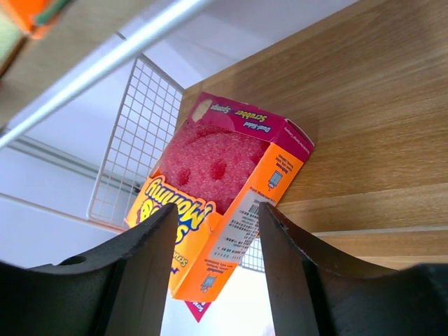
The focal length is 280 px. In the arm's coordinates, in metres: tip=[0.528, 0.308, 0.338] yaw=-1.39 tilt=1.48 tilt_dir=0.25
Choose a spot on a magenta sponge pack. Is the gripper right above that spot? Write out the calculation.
Magenta sponge pack: pixel (224, 189)
Where the gripper would land: (241, 221)
Error right in the image ≈ -0.005 m
Error up in the image ≈ 0.020 m
Image right, in the arm's axes = (cos(yaw), sin(yaw)) = (cos(-1.39), sin(-1.39)) = (0.180, -0.984)
Image up, in the arm's axes = (-sin(yaw), cos(yaw)) = (0.984, 0.180)
Move = error right * image right + error up * image up = -0.005 * (0.180, -0.984) + 0.020 * (0.984, 0.180) = (0.019, 0.009) m
Goal = tip + move = (0.528, 0.308) + (0.019, 0.009) = (0.547, 0.317) m
Distance to move = sqrt(0.019^2 + 0.009^2) = 0.021 m
Lined up (within 0.02 m)? 0.021 >= 0.02, so no
